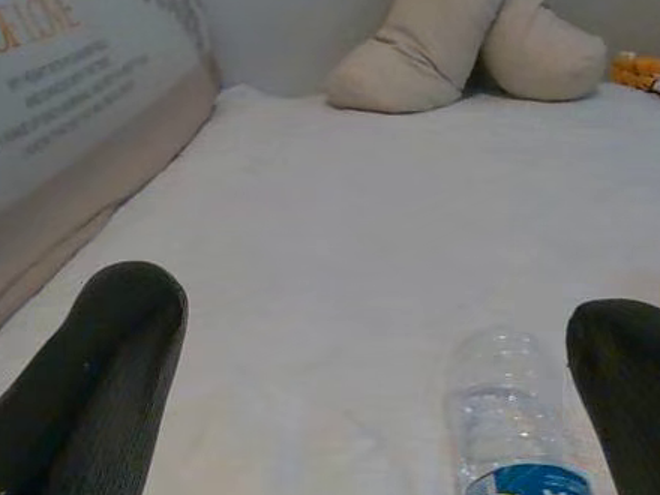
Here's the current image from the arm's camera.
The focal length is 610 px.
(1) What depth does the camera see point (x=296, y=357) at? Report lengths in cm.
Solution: 44.5 centimetres
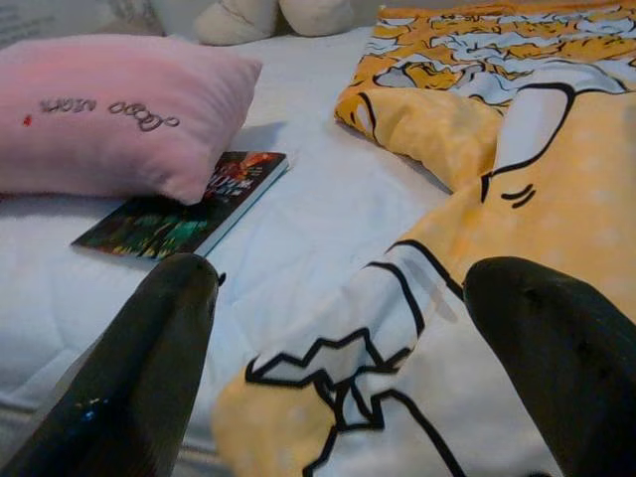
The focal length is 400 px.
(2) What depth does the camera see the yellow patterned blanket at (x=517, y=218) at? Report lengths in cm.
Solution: 26.7 centimetres
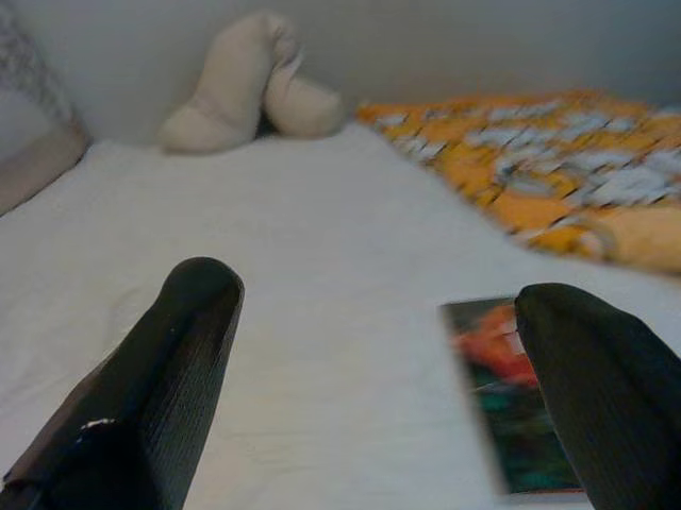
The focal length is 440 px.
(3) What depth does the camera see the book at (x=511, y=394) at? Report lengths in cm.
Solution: 34.8 centimetres
